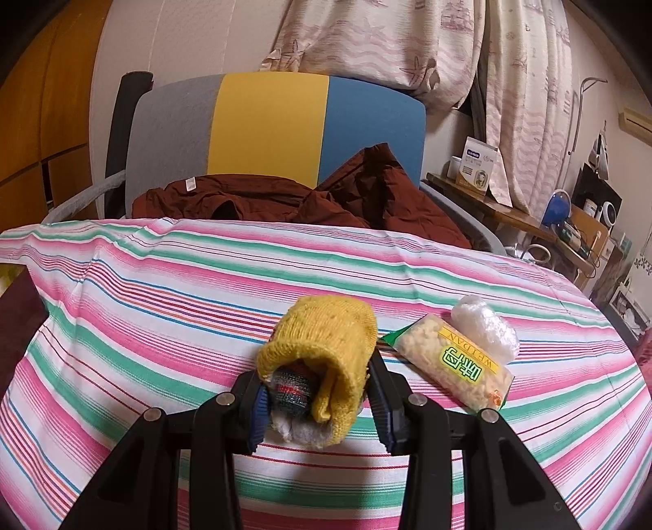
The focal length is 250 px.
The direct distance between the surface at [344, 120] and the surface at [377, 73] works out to 266 mm.
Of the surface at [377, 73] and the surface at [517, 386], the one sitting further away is the surface at [377, 73].
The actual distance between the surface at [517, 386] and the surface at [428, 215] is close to 522 mm.
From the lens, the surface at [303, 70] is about 701 mm away.
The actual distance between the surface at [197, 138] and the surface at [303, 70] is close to 483 mm.
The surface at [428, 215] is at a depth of 587 mm.
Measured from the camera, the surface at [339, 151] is 731 mm away.
